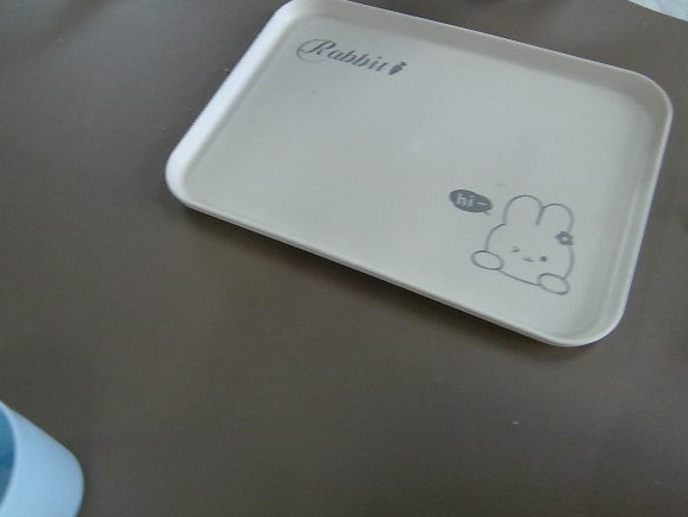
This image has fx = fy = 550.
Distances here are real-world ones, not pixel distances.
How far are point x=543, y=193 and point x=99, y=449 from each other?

31.4cm.

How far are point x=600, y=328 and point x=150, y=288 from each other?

27.2cm.

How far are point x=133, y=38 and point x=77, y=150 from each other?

12.1cm.

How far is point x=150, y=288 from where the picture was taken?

34.9cm.

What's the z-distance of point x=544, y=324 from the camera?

32.6cm.

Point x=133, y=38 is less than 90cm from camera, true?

Yes.

